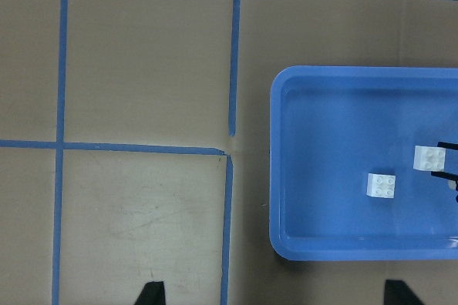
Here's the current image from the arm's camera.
Q: what's the side-to-side gap from the fingers to the blue tray near (347, 123)
No need to be exact.
A: About 13 centimetres right.
Q: Right or left: which way to slide the gripper toward the block near (381, 185)?
A: I'm going with right.
Q: How much farther forward along the tool axis is the blue tray near (347, 123) than the fingertips? No need to be exact.
A: 36 centimetres.
Q: In the end effector frame, what up/down move lines me up with the blue tray near (347, 123)? No need to be exact.
A: Looks like 7 centimetres up.
